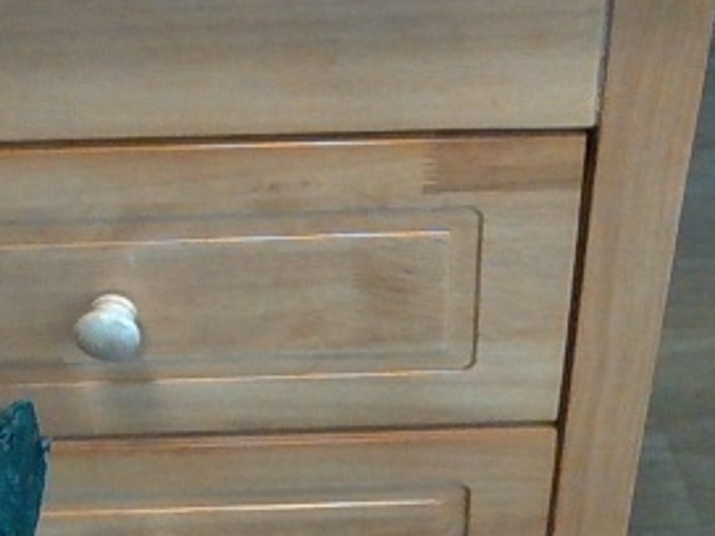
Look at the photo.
Question: Is the knob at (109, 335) or the drawer at (371, 282) wider in reality?
Answer: The drawer.

Question: The drawer at (371, 282): which way does the knob have to move to get there, right or left?
Answer: Right.

